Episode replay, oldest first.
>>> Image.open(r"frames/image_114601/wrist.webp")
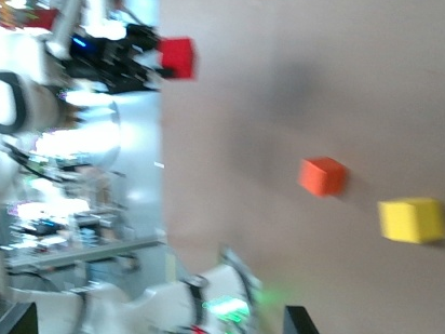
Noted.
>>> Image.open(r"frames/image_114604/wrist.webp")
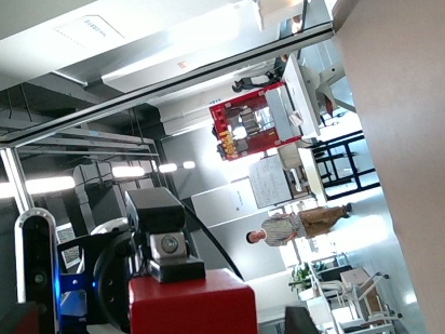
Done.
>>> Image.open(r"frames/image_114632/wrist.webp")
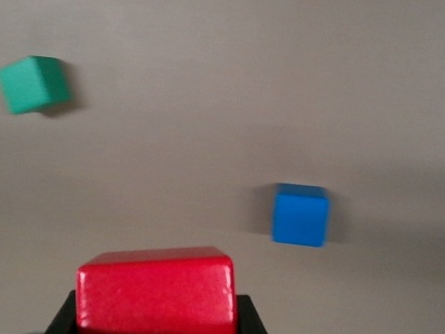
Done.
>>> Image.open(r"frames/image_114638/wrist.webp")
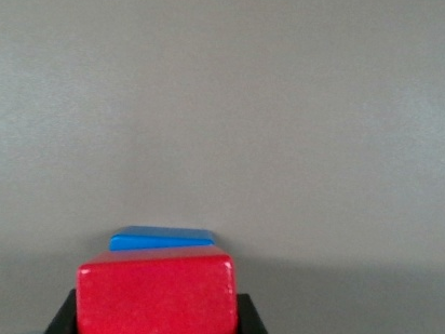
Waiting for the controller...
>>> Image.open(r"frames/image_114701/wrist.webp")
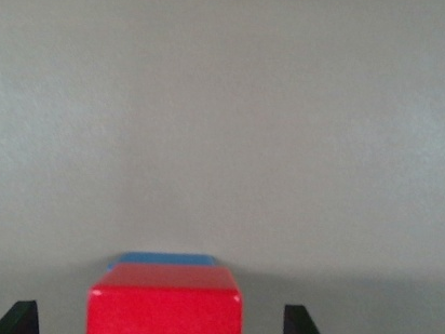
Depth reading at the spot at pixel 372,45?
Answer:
9.6 inches.
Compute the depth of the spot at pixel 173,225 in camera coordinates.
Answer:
9.0 inches.
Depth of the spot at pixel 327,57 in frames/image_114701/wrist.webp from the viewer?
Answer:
9.5 inches.
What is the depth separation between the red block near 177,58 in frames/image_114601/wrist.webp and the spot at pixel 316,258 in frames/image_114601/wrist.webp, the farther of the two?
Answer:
7.6 inches.
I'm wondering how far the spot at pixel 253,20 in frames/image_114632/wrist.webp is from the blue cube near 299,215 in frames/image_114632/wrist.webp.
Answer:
7.8 inches.
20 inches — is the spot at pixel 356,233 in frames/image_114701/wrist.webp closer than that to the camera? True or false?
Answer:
True.
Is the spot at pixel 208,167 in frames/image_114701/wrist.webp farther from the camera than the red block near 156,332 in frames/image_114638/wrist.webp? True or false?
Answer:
True.
